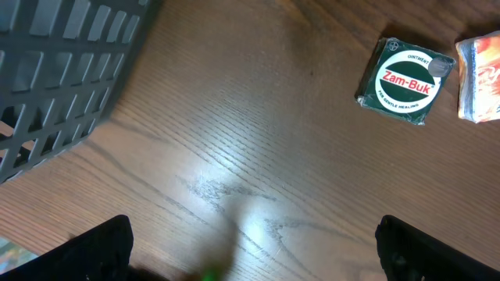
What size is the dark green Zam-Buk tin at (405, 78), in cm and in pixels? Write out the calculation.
Real span: about 6.4 cm
Edge pixels: (393, 116), (417, 46)
Span in the image = sqrt((417 - 393)^2 + (116 - 46)^2) = 74 px
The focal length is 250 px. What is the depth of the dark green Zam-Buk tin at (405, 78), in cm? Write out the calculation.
Depth = focal length * real span / span in the image = 250 * 6.4 / 74 = 21.6 cm
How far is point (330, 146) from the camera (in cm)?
27.8
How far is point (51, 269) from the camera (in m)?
0.06
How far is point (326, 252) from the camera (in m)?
0.31
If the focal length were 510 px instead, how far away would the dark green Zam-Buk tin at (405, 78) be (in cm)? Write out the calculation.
Depth = focal length * real span / span in the image = 510 * 6.4 / 74 = 44.1 cm
